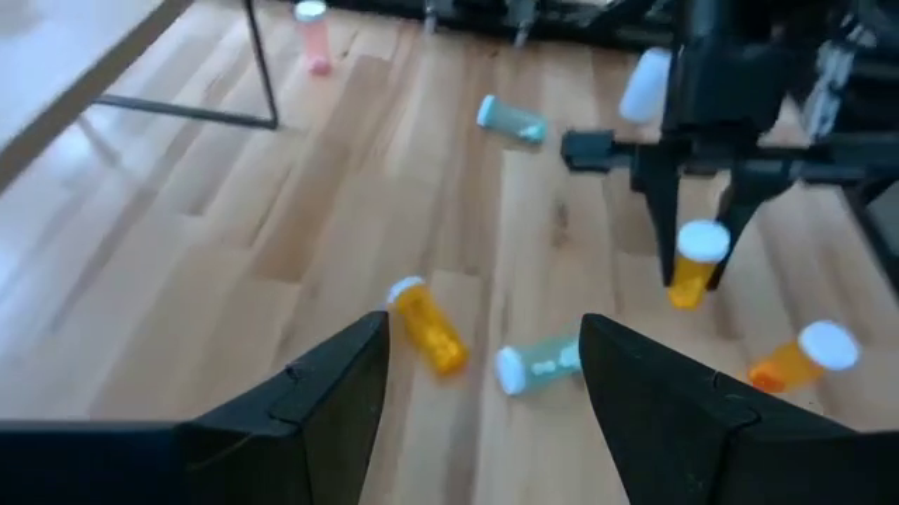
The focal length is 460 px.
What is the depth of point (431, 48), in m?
0.509
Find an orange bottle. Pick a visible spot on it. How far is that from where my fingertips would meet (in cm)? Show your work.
Where the fingertips would meet: at (494, 336), depth ~ 11.0 cm
Orange bottle: at (427, 330), depth ~ 29.1 cm
Forward = object depth - fingertip depth = 29.1 - 11.0 = 18.1 cm
Right of the fingertips ~ -2.6 cm
Down from the fingertips ~ 2.8 cm
Distance = sqrt(forward**2 + right**2 + down**2) = sqrt(18.1**2 + (-2.6)**2 + 2.8**2) = 18.5 cm
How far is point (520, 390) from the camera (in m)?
0.275
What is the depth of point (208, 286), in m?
0.311
